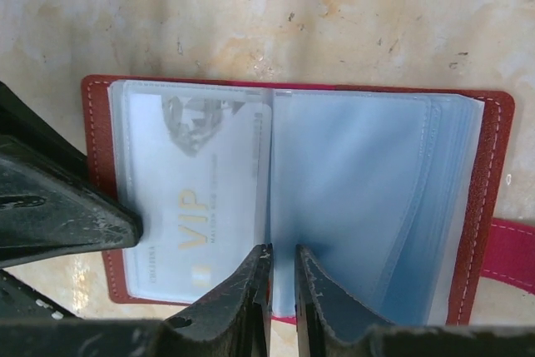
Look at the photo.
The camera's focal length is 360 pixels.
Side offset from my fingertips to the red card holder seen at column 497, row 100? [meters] right by 0.069 m
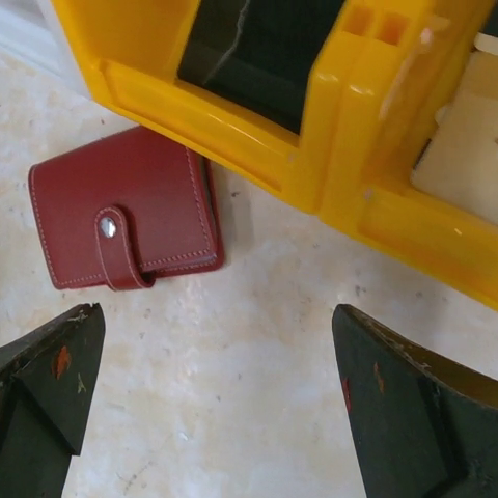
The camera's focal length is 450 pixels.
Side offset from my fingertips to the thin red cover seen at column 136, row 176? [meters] left by 0.040 m
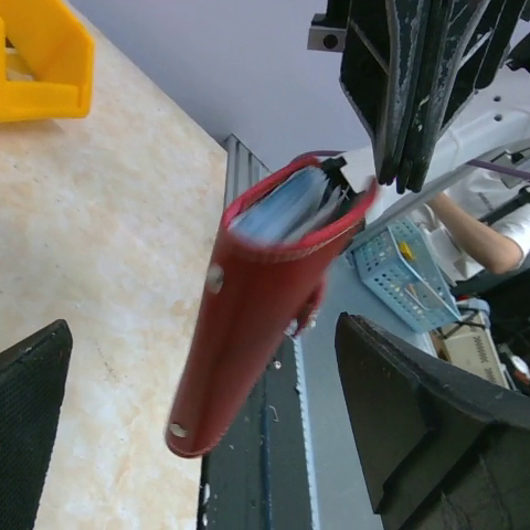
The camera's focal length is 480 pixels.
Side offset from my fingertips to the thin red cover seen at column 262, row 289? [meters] right by 0.013 m
